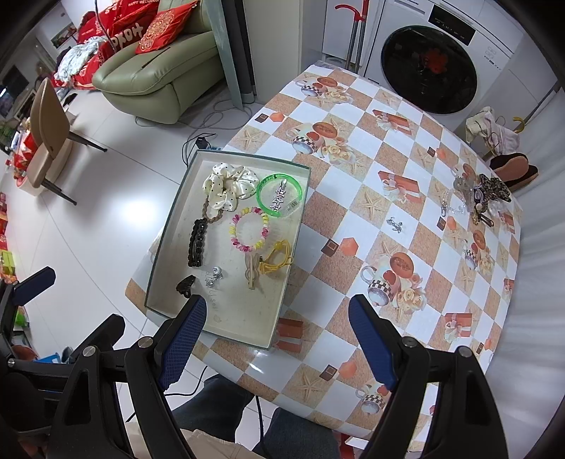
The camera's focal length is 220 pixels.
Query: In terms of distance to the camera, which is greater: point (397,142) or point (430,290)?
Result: point (397,142)
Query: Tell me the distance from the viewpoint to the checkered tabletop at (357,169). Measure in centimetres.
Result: approx. 37.8 centimetres
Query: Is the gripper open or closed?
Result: It is open.
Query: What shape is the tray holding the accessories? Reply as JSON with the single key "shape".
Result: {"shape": "rectangular"}
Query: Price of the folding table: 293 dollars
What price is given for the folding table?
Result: The folding table is priced at 293 dollars.
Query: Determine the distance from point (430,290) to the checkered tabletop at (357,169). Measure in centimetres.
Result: approx. 26.8 centimetres
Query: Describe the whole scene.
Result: A table with a brown and white checkered cover stands in a room with a white tiled floor, and a tray of hair ties, bracelets and other small accessories sits on it. A green armchair and a white front-loading washing machine are beyond the table. Black gripper parts show along the lower edge, and a person's legs are visible at the bottom.
